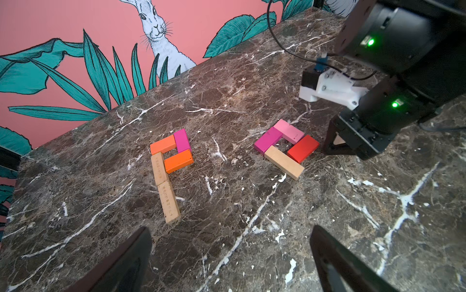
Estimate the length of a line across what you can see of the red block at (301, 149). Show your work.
True size ≈ 6.1 cm
Edge pixels: (292, 158), (314, 139)
Apparent size = √((314 − 292)² + (158 − 139)²) = 29 px
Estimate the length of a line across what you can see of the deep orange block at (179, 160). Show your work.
True size ≈ 6.2 cm
Edge pixels: (165, 167), (191, 155)
Apparent size = √((191 − 165)² + (167 − 155)²) = 29 px
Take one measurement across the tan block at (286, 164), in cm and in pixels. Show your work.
True size ≈ 7.5 cm
Edge pixels: (267, 150), (300, 174)
Apparent size = √((300 − 267)² + (174 − 150)²) = 41 px
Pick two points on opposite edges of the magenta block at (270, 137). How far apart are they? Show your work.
True size ≈ 6.4 cm
Edge pixels: (257, 150), (278, 130)
Apparent size = √((278 − 257)² + (150 − 130)²) = 29 px
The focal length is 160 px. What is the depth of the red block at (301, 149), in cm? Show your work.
Distance = focal length × true size / apparent size = 160 × 6.1 / 29 = 33.7 cm
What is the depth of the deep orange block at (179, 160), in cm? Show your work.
Distance = focal length × true size / apparent size = 160 × 6.2 / 29 = 34.2 cm
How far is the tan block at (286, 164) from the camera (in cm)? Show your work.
Distance = focal length × true size / apparent size = 160 × 7.5 / 41 = 29.3 cm
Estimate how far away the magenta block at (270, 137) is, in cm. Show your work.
Distance = focal length × true size / apparent size = 160 × 6.4 / 29 = 35.3 cm
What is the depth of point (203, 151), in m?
0.376
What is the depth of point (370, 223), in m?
0.256
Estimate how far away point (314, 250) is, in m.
0.092
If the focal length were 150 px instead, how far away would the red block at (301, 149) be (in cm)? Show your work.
Distance = focal length × true size / apparent size = 150 × 6.1 / 29 = 31.6 cm
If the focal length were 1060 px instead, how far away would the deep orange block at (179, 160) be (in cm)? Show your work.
Distance = focal length × true size / apparent size = 1060 × 6.2 / 29 = 226.6 cm
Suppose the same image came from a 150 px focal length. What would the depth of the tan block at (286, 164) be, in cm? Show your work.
Distance = focal length × true size / apparent size = 150 × 7.5 / 41 = 27.4 cm
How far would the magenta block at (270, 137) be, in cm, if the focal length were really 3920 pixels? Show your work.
Distance = focal length × true size / apparent size = 3920 × 6.4 / 29 = 865.1 cm
